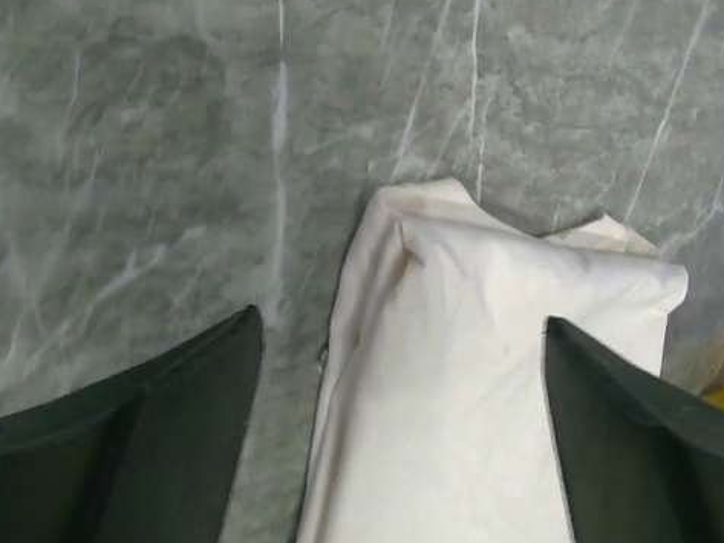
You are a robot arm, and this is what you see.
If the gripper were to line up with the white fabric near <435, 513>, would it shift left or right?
Right
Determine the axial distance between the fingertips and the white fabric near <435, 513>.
Approximately 1.0 centimetres
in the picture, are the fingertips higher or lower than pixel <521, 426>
Higher
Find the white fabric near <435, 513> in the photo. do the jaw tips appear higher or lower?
Higher
